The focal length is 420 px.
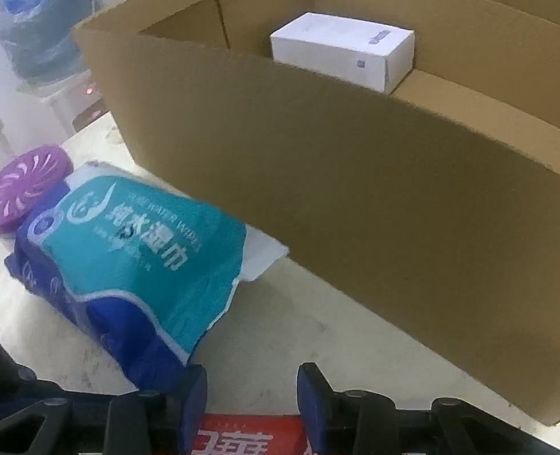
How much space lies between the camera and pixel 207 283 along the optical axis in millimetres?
165

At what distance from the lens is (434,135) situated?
0.104m

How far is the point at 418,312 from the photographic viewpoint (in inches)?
6.42

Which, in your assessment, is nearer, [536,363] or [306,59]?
[536,363]

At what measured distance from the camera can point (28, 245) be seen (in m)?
0.170

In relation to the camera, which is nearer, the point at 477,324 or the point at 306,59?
the point at 477,324

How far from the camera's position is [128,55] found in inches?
7.37

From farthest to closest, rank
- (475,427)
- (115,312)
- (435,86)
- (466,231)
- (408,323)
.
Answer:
(435,86) → (408,323) → (115,312) → (466,231) → (475,427)

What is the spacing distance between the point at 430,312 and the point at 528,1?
0.744 ft

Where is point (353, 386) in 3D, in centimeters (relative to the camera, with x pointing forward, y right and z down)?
(16.8, 3.2, 6.6)

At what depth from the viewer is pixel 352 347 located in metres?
0.180

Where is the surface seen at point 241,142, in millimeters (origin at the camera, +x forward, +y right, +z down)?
(174, -16, -35)

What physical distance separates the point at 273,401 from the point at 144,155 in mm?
177

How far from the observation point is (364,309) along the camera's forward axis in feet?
0.630

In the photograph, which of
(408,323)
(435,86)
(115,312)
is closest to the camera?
(115,312)

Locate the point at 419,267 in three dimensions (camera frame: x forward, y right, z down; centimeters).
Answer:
(14.5, 5.0, 1.3)

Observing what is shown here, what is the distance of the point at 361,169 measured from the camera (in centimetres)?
13.4

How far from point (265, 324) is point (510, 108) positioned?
0.800 feet

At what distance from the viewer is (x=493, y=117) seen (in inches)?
10.80

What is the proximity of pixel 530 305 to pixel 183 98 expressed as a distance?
0.524ft

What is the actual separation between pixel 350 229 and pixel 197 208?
0.060m

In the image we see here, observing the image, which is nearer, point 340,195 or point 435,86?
point 340,195

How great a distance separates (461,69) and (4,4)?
3.187 ft
